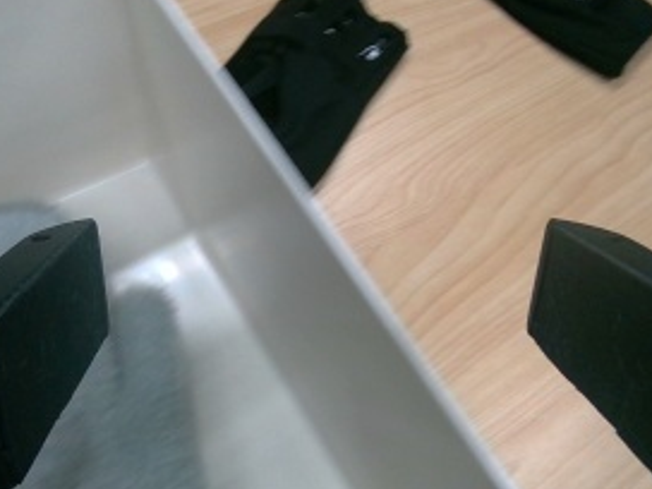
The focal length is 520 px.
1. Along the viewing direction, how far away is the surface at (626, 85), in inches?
approximately 16in
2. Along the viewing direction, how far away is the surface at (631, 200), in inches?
approximately 14in
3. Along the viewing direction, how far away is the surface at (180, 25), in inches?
approximately 6in
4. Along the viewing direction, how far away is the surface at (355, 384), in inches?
approximately 7in
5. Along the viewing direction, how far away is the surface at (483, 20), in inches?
approximately 16in
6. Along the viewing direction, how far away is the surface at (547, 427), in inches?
approximately 11in
